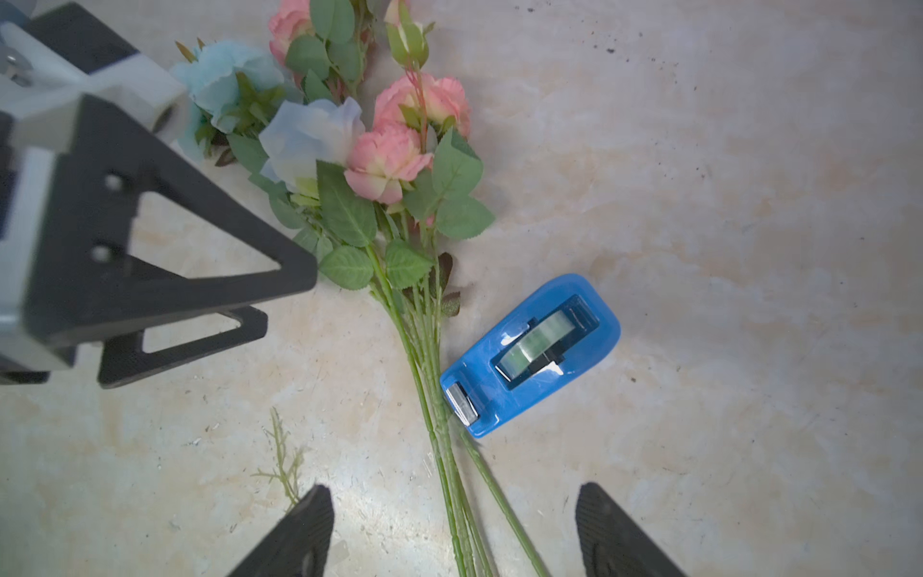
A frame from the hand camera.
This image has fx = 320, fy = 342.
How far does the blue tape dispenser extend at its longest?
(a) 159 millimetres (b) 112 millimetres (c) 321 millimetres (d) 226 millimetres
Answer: (b)
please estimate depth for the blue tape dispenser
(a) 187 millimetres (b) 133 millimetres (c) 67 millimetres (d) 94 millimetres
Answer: (a)
